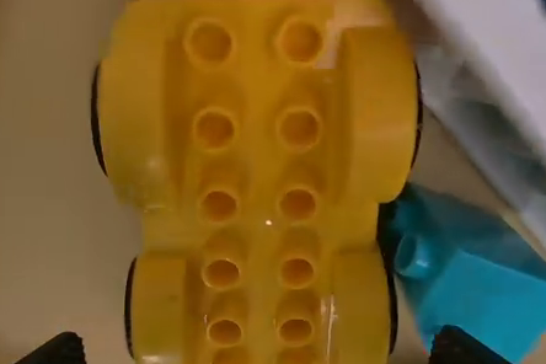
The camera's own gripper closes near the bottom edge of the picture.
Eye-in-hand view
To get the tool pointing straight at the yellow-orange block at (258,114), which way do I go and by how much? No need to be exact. 0 centimeters to the left and 5 centimeters up, roughly.
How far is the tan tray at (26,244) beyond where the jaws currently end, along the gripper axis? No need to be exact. Close to 4 centimeters.
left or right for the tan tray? Hmm, left.
